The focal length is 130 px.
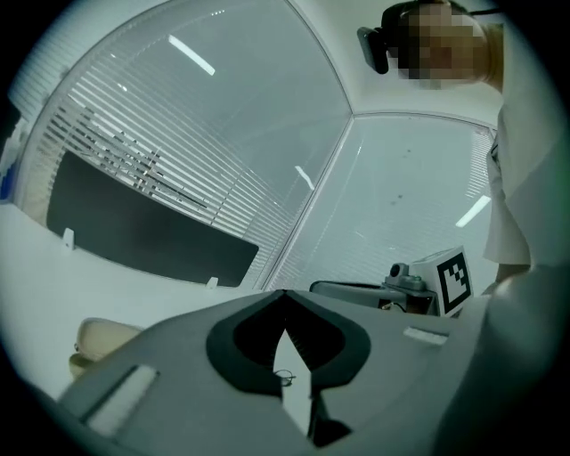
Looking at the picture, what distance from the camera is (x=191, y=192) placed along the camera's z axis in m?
0.388

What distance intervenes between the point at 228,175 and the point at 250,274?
1.610ft

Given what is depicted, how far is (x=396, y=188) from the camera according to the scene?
22.99 inches

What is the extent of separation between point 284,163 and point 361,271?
635 mm

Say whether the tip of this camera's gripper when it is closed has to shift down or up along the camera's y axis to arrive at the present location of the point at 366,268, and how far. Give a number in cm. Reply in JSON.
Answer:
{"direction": "down", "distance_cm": 14.3}

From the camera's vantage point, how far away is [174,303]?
0.310 m

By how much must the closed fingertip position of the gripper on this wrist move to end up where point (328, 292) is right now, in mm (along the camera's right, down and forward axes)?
(37, 16, 19)

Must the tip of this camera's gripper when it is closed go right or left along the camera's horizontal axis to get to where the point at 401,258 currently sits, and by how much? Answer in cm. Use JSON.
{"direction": "right", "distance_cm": 50.7}

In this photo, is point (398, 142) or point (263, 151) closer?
point (263, 151)

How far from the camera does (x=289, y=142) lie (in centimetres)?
60.0

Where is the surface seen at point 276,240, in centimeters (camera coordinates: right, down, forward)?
(-4.7, 7.8, 73.0)

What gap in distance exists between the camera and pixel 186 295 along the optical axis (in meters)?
0.376

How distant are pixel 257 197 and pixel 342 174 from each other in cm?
58.9

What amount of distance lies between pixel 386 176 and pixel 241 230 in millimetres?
823

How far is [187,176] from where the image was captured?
14.43 inches

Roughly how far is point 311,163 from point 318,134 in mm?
198

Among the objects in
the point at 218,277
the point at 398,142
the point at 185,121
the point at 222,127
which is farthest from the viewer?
the point at 398,142

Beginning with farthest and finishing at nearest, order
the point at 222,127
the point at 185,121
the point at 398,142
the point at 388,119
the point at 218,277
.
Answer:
the point at 388,119, the point at 398,142, the point at 218,277, the point at 222,127, the point at 185,121

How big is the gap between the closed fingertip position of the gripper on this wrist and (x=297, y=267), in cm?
66.7

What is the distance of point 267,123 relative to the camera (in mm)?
494

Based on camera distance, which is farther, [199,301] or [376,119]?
[376,119]

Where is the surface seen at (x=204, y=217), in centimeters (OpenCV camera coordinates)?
(-29.0, -3.2, 44.1)

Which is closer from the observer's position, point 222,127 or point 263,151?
point 222,127

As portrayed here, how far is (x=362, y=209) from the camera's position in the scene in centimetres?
66.1

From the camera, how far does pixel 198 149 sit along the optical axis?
361mm

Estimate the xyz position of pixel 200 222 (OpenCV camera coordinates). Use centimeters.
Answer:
(-29.2, -1.5, 42.3)

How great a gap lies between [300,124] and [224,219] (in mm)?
615
